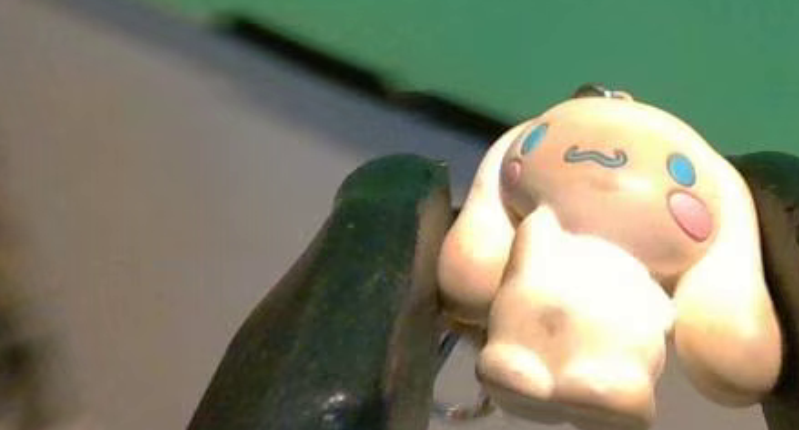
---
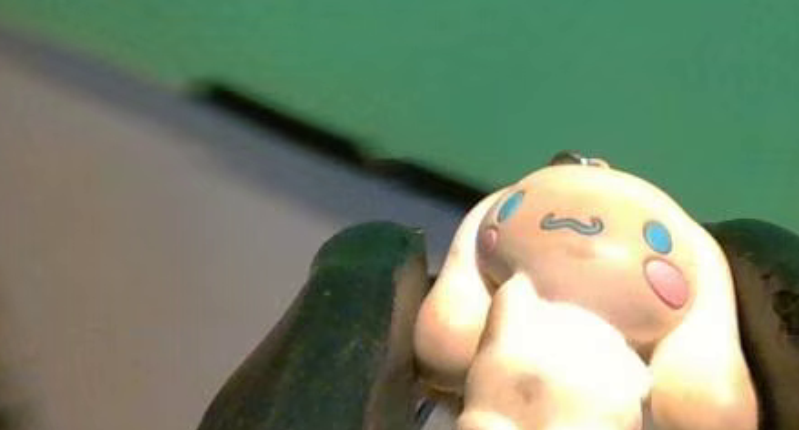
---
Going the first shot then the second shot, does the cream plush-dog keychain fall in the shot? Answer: yes
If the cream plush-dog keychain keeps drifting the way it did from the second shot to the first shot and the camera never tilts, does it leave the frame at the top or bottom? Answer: top
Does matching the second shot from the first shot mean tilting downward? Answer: no
